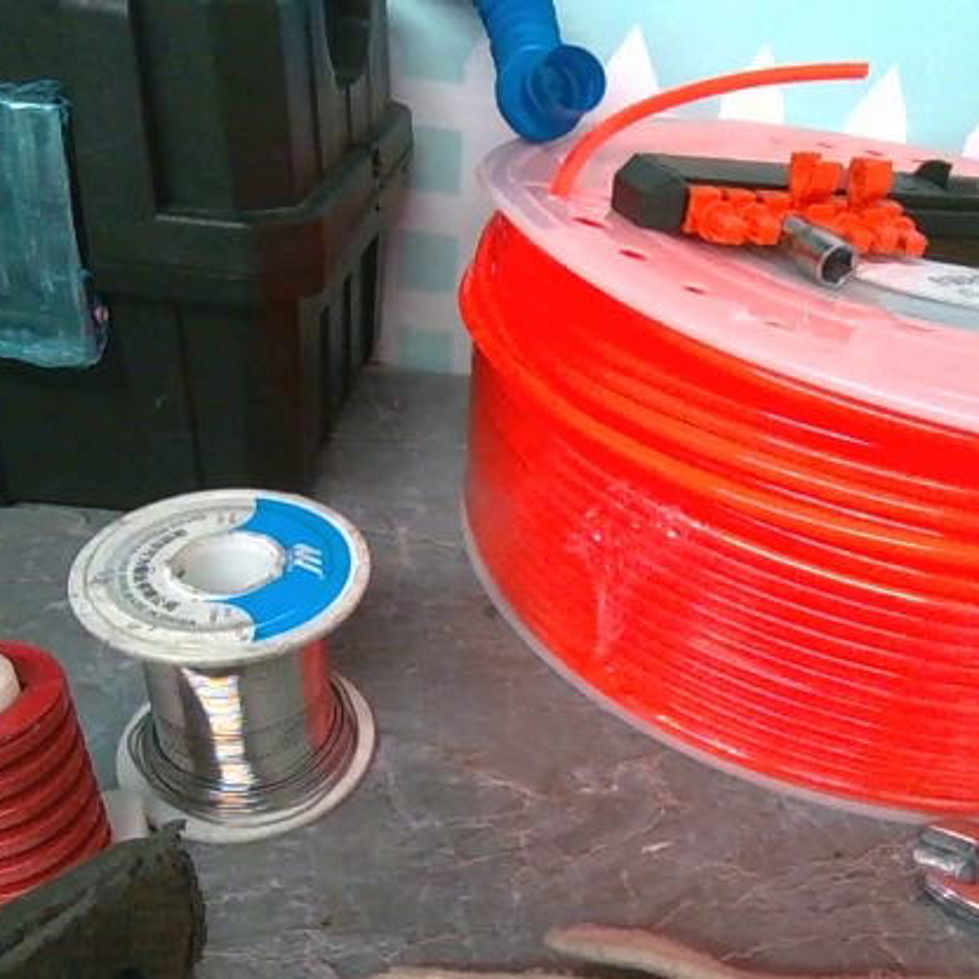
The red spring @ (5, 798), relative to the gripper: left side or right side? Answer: Left.
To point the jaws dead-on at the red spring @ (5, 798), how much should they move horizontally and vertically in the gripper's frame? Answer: 11.0 centimeters to the left / 4.0 centimeters down.
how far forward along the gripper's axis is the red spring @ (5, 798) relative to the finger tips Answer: Approximately 5.5 centimeters.
